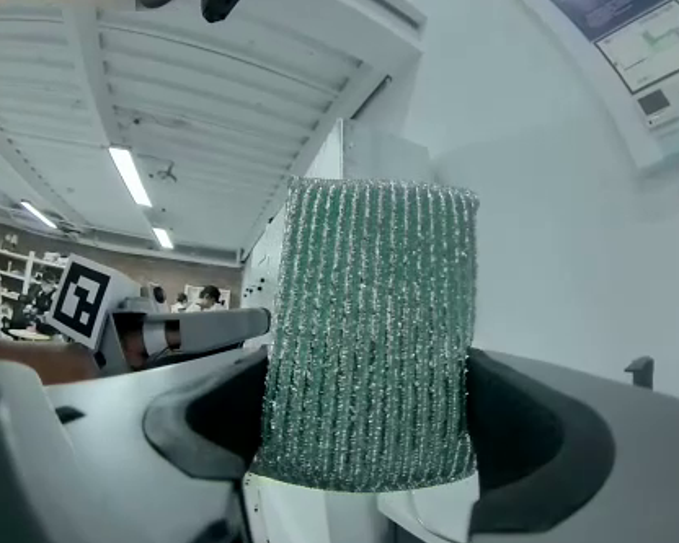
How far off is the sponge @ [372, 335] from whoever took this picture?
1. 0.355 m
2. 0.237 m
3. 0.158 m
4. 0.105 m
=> 4. 0.105 m
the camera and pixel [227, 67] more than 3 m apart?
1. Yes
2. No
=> 2. No
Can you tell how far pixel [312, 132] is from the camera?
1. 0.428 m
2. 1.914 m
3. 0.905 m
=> 2. 1.914 m
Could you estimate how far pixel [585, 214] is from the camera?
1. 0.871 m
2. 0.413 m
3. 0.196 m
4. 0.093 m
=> 2. 0.413 m
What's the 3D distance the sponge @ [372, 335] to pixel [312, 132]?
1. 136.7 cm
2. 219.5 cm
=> 2. 219.5 cm
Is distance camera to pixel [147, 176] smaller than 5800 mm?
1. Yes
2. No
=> 1. Yes
